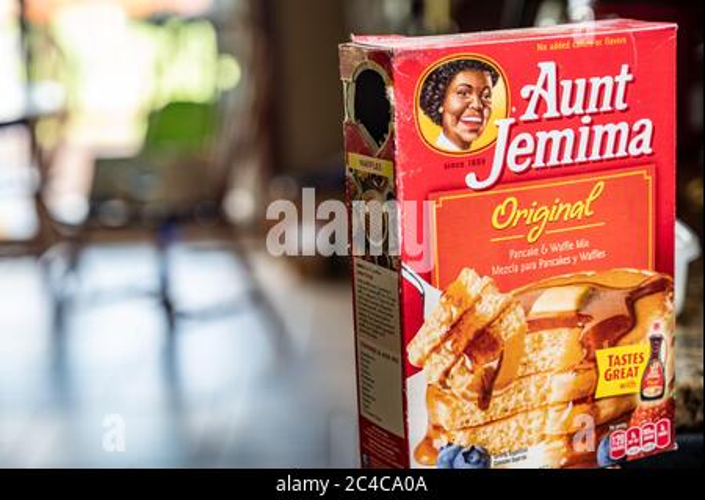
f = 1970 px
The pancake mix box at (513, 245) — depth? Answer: 1046 millimetres
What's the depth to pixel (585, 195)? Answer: 1059 millimetres
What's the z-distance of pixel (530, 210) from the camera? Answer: 1047 millimetres
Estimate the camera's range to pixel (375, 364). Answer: 1056 millimetres
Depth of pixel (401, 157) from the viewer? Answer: 1003 millimetres
